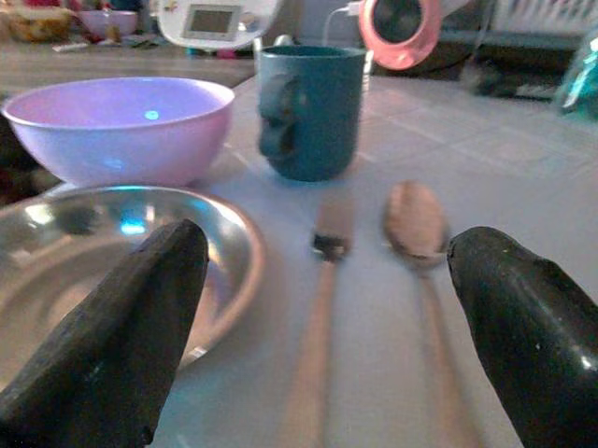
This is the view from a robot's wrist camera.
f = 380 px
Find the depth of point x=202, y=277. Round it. 10 cm
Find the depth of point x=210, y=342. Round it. 13 cm
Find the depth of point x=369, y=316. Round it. 16 cm
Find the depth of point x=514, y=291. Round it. 7 cm
